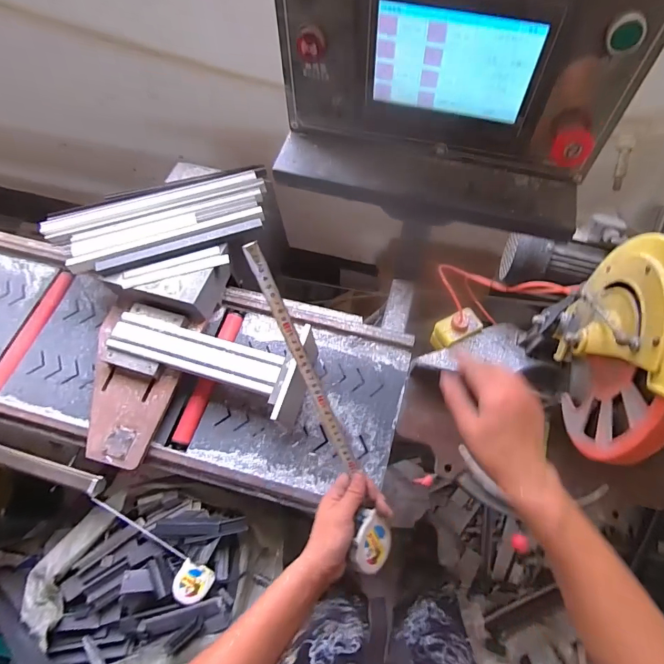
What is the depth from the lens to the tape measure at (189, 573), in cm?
75.2
